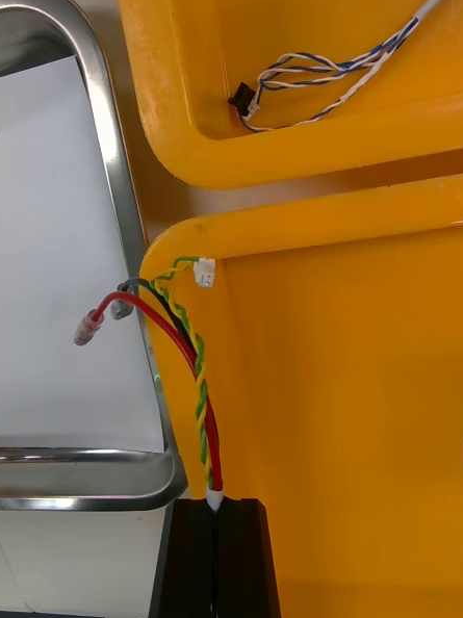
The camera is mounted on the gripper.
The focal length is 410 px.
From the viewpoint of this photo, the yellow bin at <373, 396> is 22 cm away.
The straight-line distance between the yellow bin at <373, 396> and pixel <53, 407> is 19 cm.
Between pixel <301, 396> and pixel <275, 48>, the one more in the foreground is pixel <275, 48>.
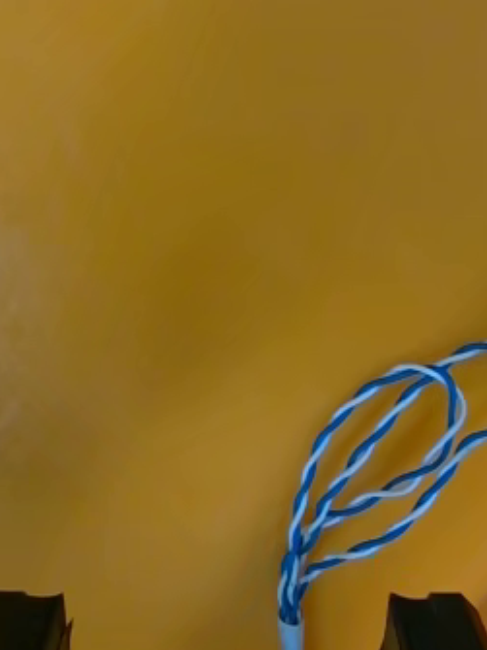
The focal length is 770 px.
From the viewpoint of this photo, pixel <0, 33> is 11 cm away.
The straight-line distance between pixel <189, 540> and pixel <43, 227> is 7 cm.
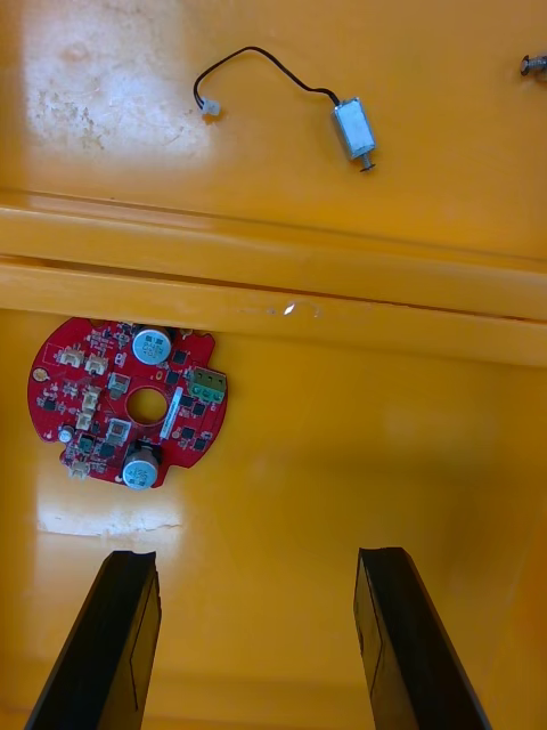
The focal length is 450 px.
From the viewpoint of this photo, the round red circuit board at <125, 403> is 21 cm away.
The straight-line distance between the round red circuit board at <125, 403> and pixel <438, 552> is 19 cm.
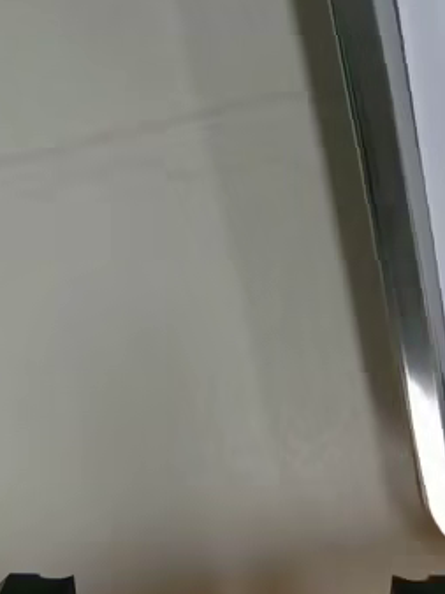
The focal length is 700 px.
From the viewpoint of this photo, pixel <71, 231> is 22 cm away.
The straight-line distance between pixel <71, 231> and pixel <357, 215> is 9 cm.
